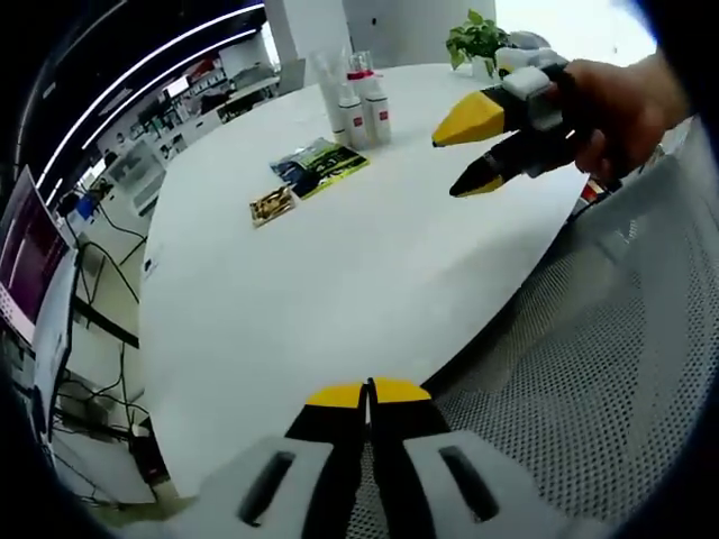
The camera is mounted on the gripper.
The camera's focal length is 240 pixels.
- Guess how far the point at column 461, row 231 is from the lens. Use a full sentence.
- From the viewpoint of this photo, the point at column 461, row 231 is 9.1 in away.
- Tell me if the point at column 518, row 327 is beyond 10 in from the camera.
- no
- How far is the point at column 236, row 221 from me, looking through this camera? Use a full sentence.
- From the lens, the point at column 236, row 221 is about 11.9 in away.
